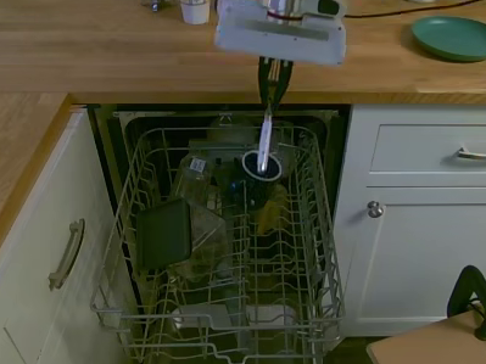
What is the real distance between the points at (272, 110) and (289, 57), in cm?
9.5
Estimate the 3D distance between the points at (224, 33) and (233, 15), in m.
0.031
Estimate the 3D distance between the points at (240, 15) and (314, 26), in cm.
11.2
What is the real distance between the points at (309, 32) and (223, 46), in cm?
13.4
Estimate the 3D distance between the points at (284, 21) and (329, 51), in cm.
8.5
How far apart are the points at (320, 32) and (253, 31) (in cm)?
10.0
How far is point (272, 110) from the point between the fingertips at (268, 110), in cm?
1.4
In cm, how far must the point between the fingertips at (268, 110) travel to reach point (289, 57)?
10.3
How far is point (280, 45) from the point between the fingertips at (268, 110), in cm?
11.8
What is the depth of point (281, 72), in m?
0.760
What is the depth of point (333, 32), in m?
0.715
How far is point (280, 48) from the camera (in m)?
0.736
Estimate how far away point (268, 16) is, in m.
0.713
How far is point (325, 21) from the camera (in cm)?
70.2
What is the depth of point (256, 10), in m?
0.714
